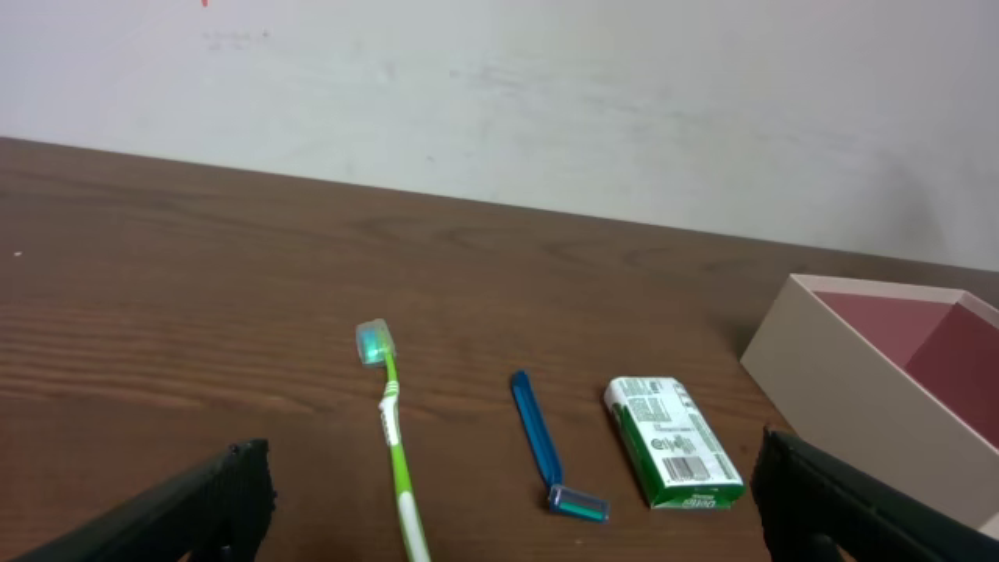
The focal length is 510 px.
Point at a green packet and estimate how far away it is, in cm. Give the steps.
Pixel: (684, 469)
Edge pixels: (626, 379), (705, 508)
Size in the image = sqrt((705 - 626)^2 + (508 - 379)^2) = 151 px
Physical size ≈ 8.9 cm
Depth = focal length * physical size / size in the image = 510 * 8.9 / 151 = 30.1 cm
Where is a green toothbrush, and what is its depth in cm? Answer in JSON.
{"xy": [376, 348], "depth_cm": 34.5}
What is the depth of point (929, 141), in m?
0.646
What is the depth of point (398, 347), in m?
0.368
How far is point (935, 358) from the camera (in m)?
0.447
